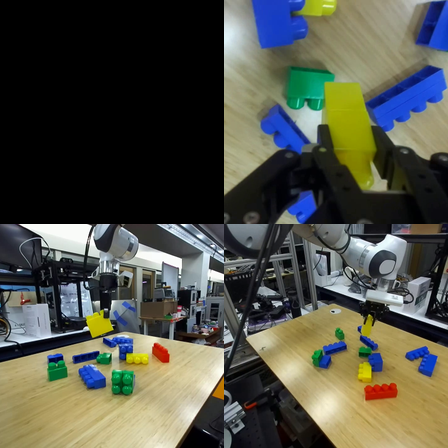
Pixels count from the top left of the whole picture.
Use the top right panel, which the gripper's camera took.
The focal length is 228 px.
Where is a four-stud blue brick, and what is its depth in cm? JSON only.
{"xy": [409, 97], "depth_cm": 35.8}
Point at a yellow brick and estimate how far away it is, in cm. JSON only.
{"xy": [347, 123], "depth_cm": 16.1}
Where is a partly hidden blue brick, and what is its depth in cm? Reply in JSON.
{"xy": [286, 130], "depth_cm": 33.1}
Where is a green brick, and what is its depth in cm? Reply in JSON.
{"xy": [309, 84], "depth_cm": 31.4}
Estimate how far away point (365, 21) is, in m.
0.332
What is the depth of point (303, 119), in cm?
36.9
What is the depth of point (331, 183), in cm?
9.1
